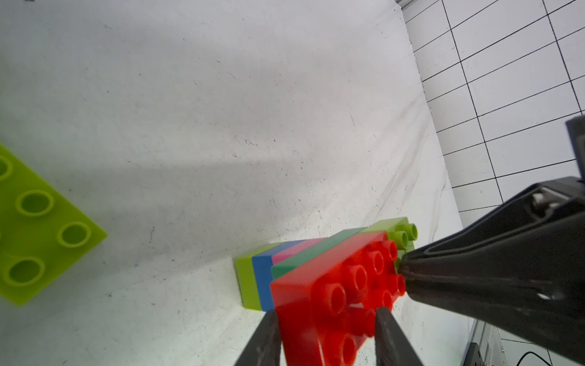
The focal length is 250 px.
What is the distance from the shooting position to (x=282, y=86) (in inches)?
9.39

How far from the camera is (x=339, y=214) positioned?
25.5cm

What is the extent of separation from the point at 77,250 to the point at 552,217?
7.14 inches

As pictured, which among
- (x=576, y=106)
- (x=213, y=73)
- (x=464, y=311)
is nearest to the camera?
(x=464, y=311)

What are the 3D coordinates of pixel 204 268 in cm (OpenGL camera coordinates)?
(-5.1, -4.7, -15.7)

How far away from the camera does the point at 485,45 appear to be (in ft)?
1.730

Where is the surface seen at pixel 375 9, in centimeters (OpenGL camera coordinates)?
(16.8, 32.7, -47.6)

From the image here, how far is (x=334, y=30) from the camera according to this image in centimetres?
33.9

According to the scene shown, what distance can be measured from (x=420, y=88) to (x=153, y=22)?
1.913ft

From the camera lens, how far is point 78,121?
133 millimetres

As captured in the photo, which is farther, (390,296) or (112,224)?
(112,224)

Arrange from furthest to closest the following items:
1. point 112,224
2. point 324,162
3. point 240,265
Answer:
point 324,162, point 240,265, point 112,224

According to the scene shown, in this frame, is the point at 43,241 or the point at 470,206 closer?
the point at 43,241

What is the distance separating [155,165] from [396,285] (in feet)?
0.464

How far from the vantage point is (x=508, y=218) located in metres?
0.109

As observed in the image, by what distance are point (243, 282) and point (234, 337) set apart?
29 millimetres

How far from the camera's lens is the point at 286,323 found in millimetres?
86

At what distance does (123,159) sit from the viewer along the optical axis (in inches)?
5.58

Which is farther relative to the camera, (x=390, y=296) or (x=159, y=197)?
(x=159, y=197)

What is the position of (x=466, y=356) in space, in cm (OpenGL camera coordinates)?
(30.6, -28.5, -40.8)

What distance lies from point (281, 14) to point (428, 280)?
26.9cm

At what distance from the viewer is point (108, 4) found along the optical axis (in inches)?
6.06
